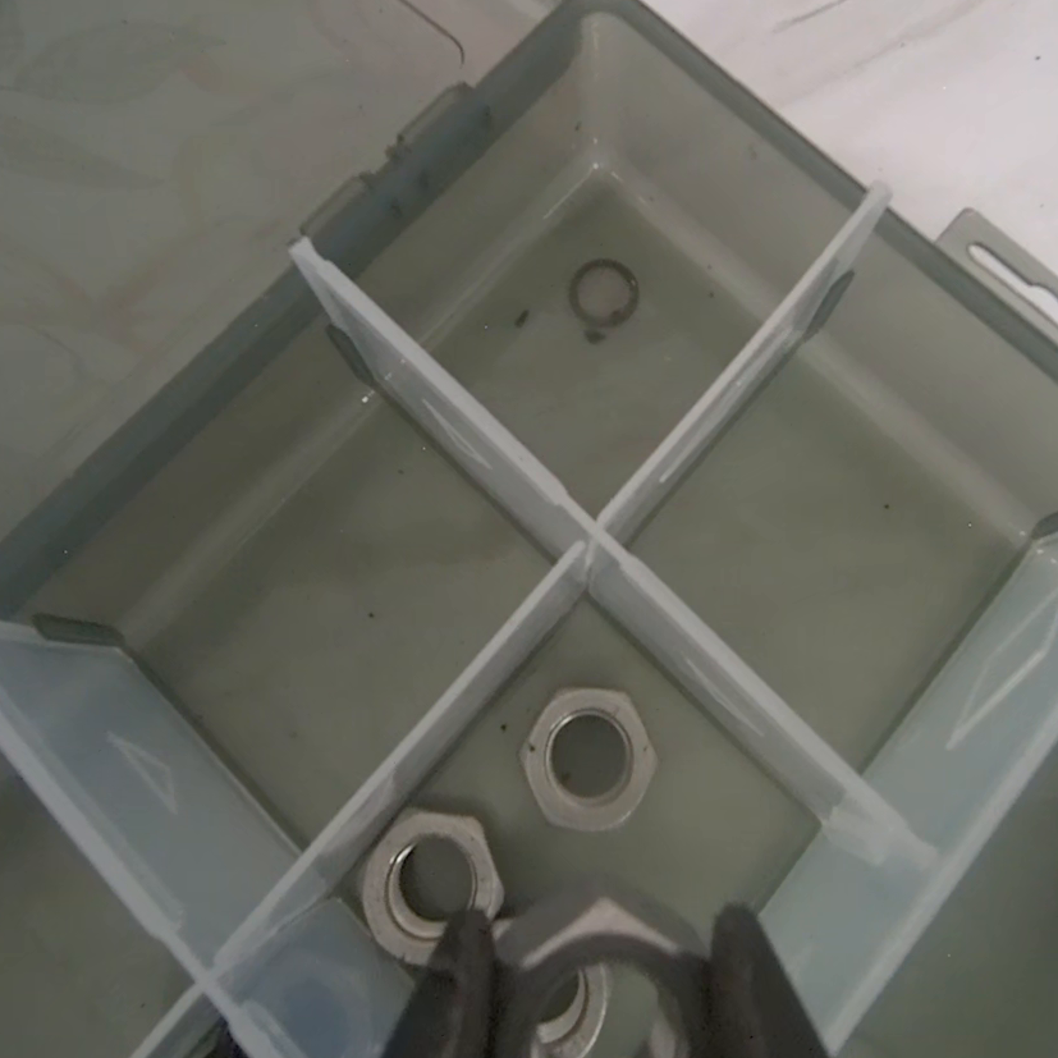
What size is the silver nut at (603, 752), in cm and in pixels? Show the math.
Physical size ≈ 2.5 cm
Edges: (528, 780), (649, 736)
Size in pixels = √((649 − 528)² + (780 − 736)²) = 129 px
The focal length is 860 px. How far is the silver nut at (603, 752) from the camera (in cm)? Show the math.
Distance = focal length × physical size ÷ size in pixels = 860 × 2.5 ÷ 129 = 16.7 cm
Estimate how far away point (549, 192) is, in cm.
19.4
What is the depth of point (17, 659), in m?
0.132
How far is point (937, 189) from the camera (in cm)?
20.4
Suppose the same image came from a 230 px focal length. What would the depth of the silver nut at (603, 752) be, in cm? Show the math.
Distance = focal length × physical size ÷ size in pixels = 230 × 2.5 ÷ 129 = 4.5 cm
